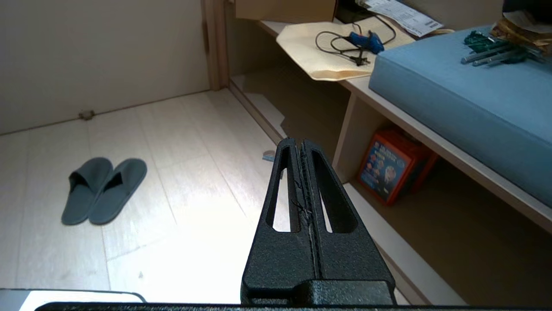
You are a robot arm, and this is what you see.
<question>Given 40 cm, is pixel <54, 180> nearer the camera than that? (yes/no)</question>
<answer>No</answer>
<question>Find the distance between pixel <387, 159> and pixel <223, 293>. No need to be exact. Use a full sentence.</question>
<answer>In the real scene, pixel <387, 159> and pixel <223, 293> are separated by 57 cm, point to point.</answer>
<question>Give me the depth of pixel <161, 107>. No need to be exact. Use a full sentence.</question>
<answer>The z-distance from the camera to pixel <161, 107> is 127 cm.</answer>
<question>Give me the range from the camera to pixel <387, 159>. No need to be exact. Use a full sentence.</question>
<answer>In camera coordinates, pixel <387, 159> has a depth of 79 cm.</answer>
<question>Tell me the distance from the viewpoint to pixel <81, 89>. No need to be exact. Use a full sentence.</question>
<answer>Pixel <81, 89> has a depth from the camera of 111 cm.</answer>
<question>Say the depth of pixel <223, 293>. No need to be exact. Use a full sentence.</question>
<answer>The distance from the camera to pixel <223, 293> is 71 cm.</answer>
